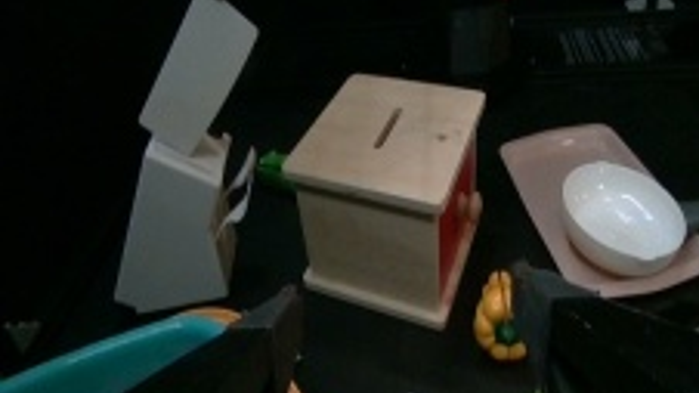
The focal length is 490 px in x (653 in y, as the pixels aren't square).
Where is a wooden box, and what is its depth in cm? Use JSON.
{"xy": [385, 181], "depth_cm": 36.1}
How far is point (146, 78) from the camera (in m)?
0.613
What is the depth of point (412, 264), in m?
0.384
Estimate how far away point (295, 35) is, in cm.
73.2
